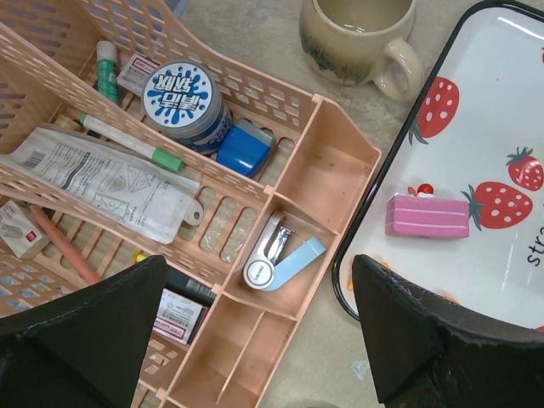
Would lifting the pink sweet straight up in the picture leave it on the right side of the image?
Answer:
yes
Would a small pan to the left move the pink sweet closer to the edge of the picture?
Answer:
yes
